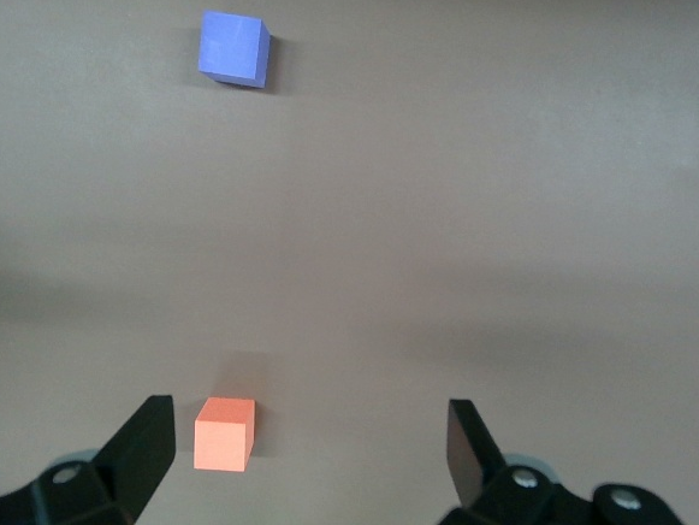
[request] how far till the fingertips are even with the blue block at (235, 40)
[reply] 33.7 cm
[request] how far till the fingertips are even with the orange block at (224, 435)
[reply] 36.0 cm
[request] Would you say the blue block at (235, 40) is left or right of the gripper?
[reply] left
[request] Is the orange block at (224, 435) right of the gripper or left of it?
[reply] left
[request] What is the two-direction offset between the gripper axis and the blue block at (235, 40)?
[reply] left 9.9 cm, up 22.3 cm
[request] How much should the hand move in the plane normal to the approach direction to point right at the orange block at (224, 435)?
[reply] left 12.9 cm, down 21.5 cm
